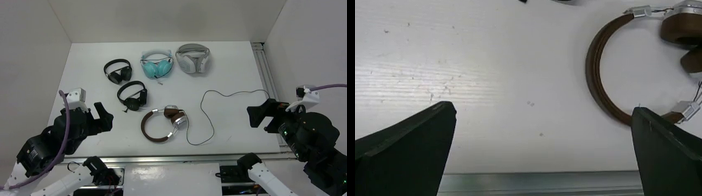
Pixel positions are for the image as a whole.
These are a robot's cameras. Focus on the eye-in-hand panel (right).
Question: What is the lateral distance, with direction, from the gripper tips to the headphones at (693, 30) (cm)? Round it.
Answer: 18 cm to the right

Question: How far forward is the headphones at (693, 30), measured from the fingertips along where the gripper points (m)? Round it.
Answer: around 0.22 m

